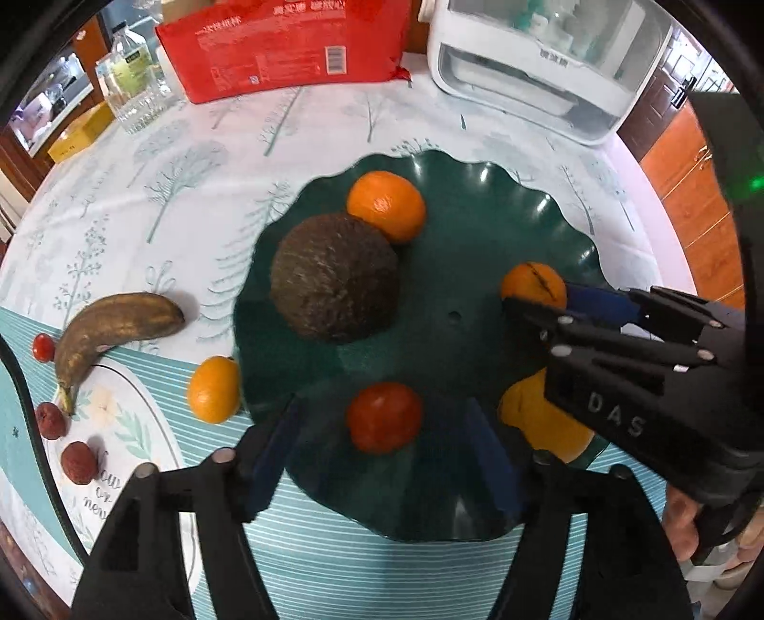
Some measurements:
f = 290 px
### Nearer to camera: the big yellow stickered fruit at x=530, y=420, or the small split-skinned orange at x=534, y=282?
the big yellow stickered fruit

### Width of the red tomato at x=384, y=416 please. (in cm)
3.4 cm

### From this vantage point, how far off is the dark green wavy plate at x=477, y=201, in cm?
18.6 cm

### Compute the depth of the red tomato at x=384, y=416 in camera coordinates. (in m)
0.121 m

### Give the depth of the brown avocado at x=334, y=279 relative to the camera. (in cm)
11.3 cm

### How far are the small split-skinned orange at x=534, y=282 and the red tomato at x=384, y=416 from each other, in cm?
10.3 cm

